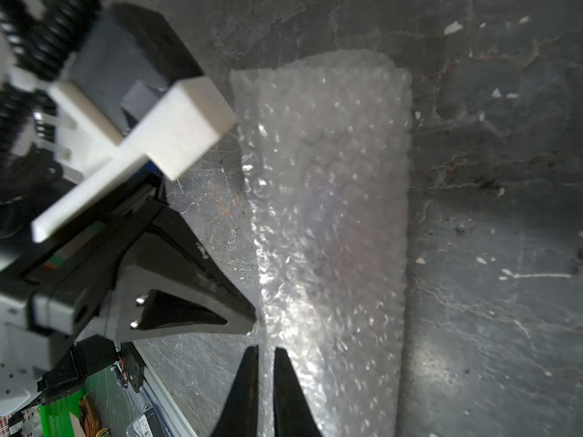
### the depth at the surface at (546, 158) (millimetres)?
Approx. 120 mm.

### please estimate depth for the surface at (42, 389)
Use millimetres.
Approx. 329 mm.

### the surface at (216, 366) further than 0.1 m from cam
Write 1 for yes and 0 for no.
1

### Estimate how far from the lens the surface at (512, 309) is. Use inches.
Approx. 5.2 in.

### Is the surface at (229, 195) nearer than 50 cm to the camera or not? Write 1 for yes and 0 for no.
1

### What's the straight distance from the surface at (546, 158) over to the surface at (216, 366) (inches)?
Approx. 12.8 in.

